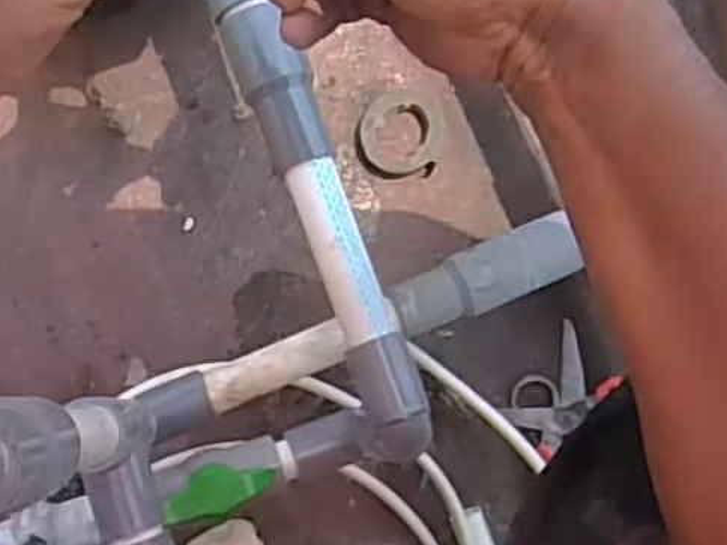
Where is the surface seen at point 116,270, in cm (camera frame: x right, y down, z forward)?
(-17.1, -0.1, 64.3)

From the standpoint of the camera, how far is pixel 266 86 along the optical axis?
49.0cm

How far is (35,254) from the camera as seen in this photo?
2.095 ft

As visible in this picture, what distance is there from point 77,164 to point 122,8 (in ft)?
0.376

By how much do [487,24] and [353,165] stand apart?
0.356 metres

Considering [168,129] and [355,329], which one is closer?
[355,329]

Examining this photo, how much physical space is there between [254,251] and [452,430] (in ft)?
0.601

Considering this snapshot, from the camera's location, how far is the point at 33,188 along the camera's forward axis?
64.6 cm

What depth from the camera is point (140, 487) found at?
0.452 m

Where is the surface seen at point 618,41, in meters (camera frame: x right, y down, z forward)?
(0.078, -0.071, 0.296)

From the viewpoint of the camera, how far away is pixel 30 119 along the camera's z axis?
2.132 ft

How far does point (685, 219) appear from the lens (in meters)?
0.296

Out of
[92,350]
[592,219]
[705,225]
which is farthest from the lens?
[92,350]

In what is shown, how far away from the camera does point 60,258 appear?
0.640m

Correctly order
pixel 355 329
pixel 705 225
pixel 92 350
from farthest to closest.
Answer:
pixel 92 350 → pixel 355 329 → pixel 705 225

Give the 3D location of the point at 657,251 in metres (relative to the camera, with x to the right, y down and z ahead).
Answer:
(0.093, -0.007, 0.304)

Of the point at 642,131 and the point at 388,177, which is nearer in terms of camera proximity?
the point at 642,131

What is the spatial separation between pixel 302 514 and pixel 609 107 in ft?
1.347

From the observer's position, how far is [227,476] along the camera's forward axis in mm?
526

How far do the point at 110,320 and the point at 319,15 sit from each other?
35.3cm

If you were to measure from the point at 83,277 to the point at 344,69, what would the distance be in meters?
0.233

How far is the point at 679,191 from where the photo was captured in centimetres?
29.6

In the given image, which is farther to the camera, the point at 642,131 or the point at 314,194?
the point at 314,194
